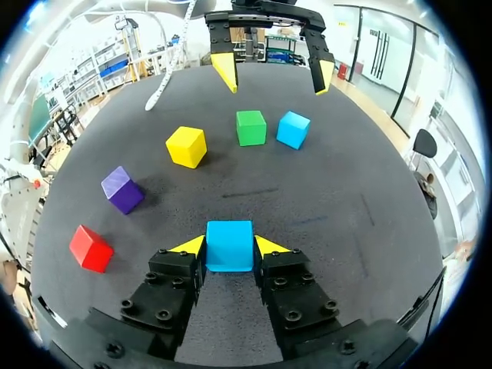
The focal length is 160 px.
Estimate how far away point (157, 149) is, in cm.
19.0
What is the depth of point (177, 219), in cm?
13.4
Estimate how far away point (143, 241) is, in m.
0.120
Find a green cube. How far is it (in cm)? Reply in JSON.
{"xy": [250, 122], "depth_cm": 16.9}
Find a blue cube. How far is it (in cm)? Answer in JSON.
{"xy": [293, 126], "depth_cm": 16.7}
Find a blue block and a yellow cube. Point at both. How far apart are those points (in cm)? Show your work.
Blue block: pixel (229, 237), depth ≈ 9.6 cm
Yellow cube: pixel (187, 146), depth ≈ 14.7 cm
Offset in the image plane ≈ 7.9 cm
Depth offset = 14.7 - 9.6 = 5.1 cm
Straight-line distance = sqrt(offset in the image plane^2 + depth offset^2) = sqrt(7.9^2 + 5.1^2) = 9.4 cm
